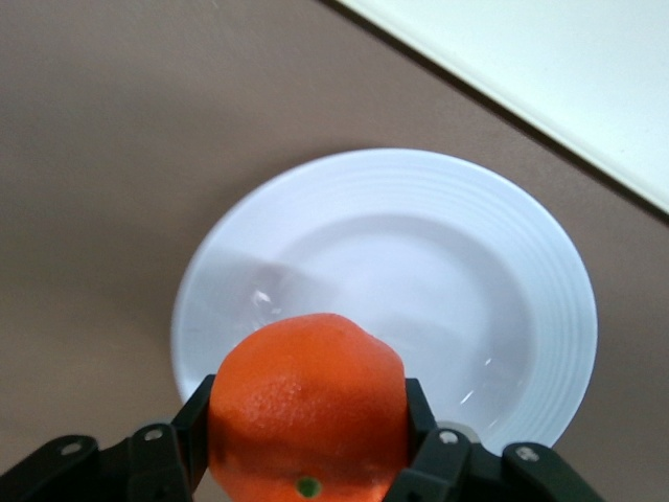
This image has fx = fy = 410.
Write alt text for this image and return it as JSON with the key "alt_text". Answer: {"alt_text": "Black gripper holding an orange fruit near a round white plate on a brown surface"}
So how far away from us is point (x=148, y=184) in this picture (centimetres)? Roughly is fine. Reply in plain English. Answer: About 22cm from the camera.
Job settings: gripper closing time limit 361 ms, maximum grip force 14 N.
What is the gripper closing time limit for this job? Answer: 361 ms
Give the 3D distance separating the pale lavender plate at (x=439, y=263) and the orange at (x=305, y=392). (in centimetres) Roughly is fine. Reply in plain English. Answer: Close to 12cm.
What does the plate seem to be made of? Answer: It looks like glazed ceramic or porcelain.
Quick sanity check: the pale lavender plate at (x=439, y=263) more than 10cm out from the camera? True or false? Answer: True.
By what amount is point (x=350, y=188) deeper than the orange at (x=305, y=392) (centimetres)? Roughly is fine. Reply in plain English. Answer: I'd say 7cm.
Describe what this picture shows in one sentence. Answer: A black gripper holds an orange citrus fruit in front of a white plate on a brown surface, with a pale flat panel in the upper right corner.
